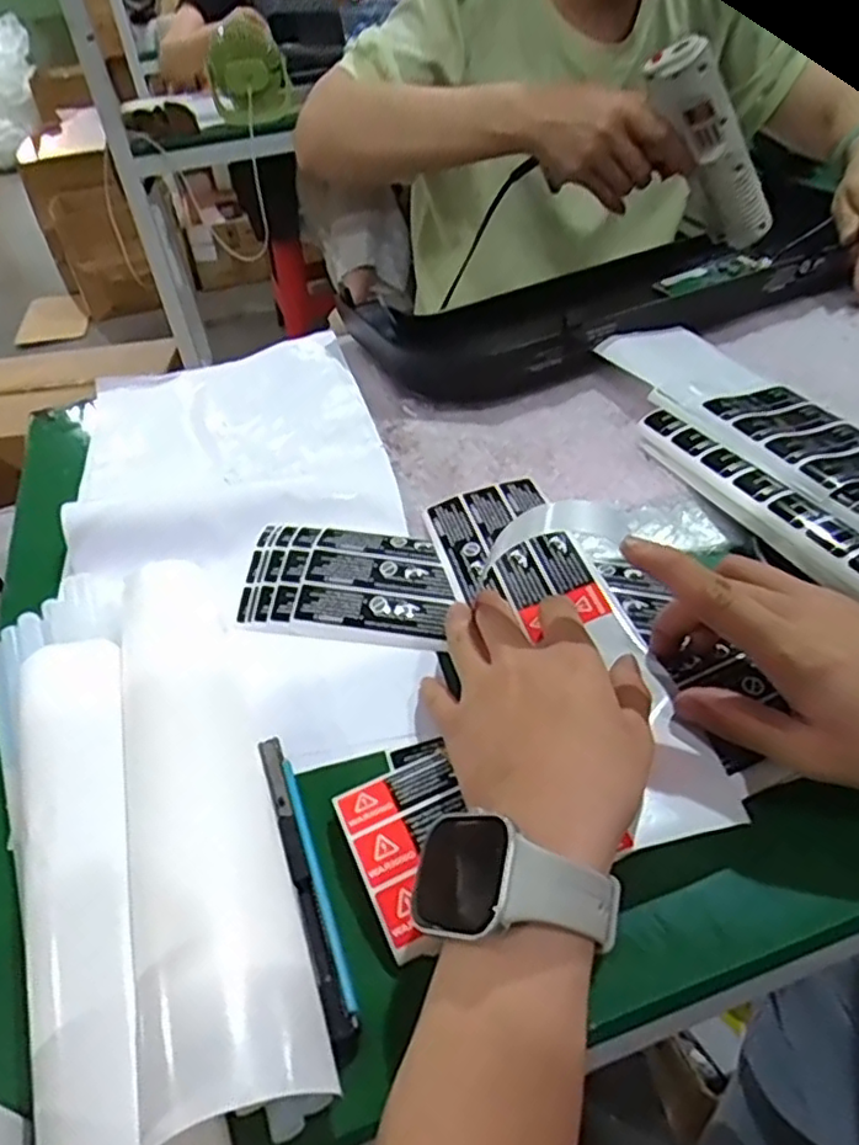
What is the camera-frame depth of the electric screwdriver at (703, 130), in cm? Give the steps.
Edges: (671, 45), (745, 250)
True size across the view ≈ 17.8 cm
Apparent size = √((745 - 671)² + (250 - 45)²) = 218 px
Focal length ≈ 740 px
Distance = focal length · true size / apparent size = 740 · 17.8 / 218 = 60.4 cm
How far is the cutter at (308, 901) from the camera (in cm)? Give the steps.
Edges: (273, 738), (353, 1059)
True size across the view ≈ 13.9 cm
Apparent size = √((353 - 273)² + (1059 - 738)²) = 331 px
Distance = focal length · true size / apparent size = 740 · 13.9 / 331 = 31.1 cm
